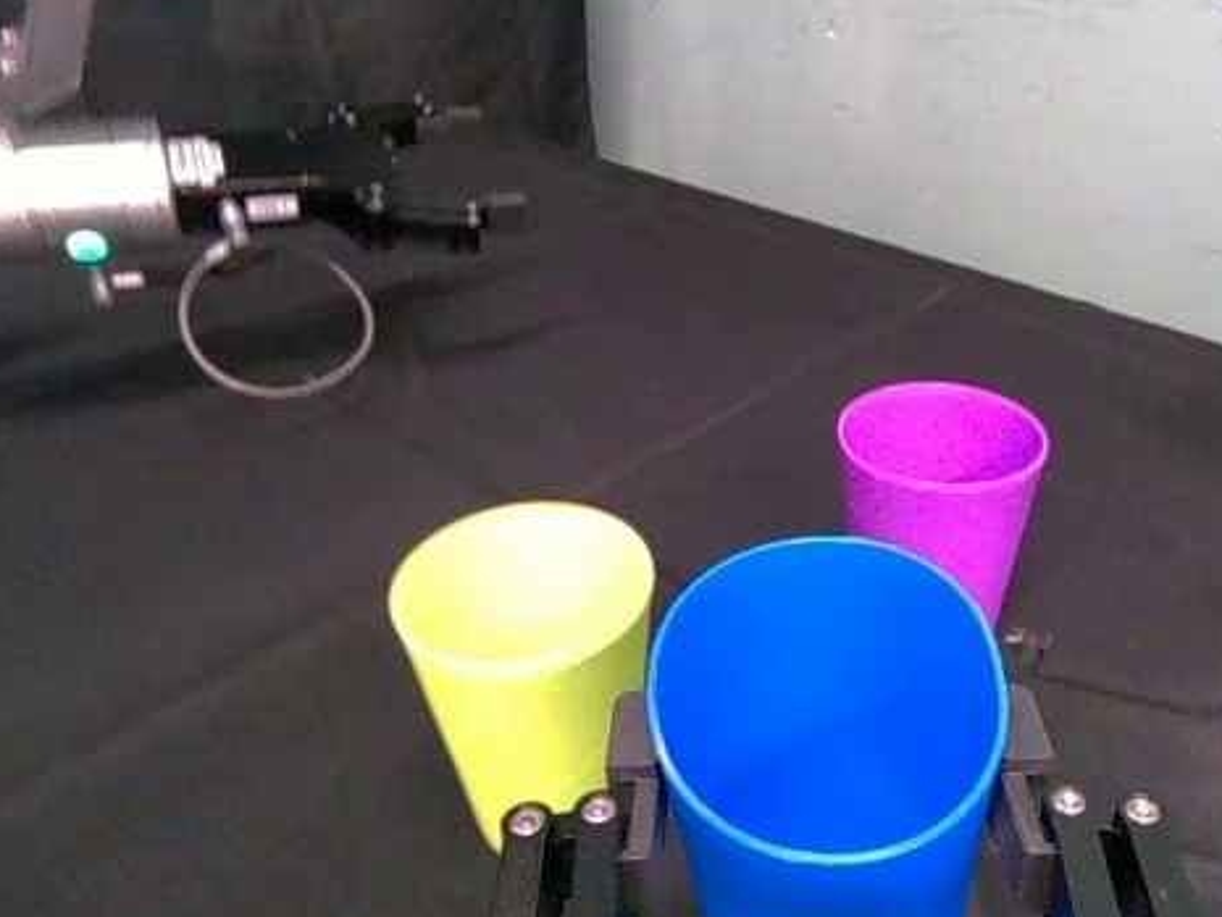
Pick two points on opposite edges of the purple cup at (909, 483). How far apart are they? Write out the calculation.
Physical span ~ 5.8 cm
Edges: (841, 463), (1027, 519)
Apparent span = sqrt((1027 - 841)**2 + (519 - 463)**2) = 194 px
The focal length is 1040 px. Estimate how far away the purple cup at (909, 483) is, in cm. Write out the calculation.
Distance = focal length * physical span / apparent span = 1040 * 5.8 / 194 = 31.1 cm
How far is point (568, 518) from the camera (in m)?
0.28
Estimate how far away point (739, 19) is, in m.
1.08
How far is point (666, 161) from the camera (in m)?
1.25
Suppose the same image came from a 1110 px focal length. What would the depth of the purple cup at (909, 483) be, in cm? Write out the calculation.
Distance = focal length * physical span / apparent span = 1110 * 5.8 / 194 = 33.2 cm
